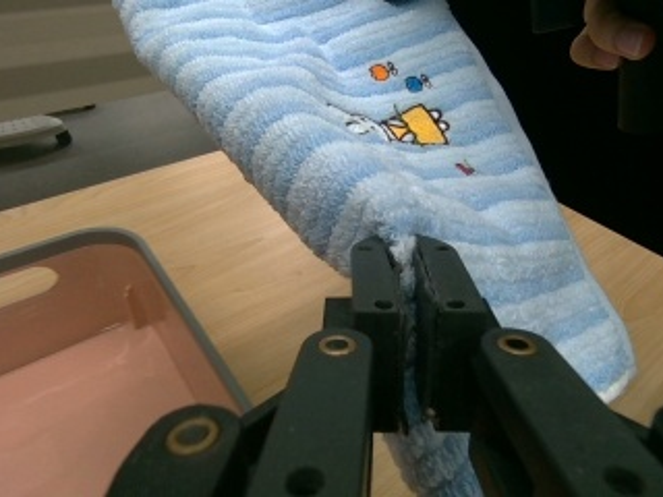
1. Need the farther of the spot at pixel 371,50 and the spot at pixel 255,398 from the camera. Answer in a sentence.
Checking the spot at pixel 371,50 against the spot at pixel 255,398, the farther from the camera turns out to be the spot at pixel 255,398.
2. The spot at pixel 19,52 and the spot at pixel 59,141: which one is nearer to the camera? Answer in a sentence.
Depth-wise, of the spot at pixel 19,52 and the spot at pixel 59,141, the nearer is the spot at pixel 19,52.
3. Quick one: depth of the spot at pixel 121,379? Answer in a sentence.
As far as I can tell, the spot at pixel 121,379 is 315 mm from the camera.
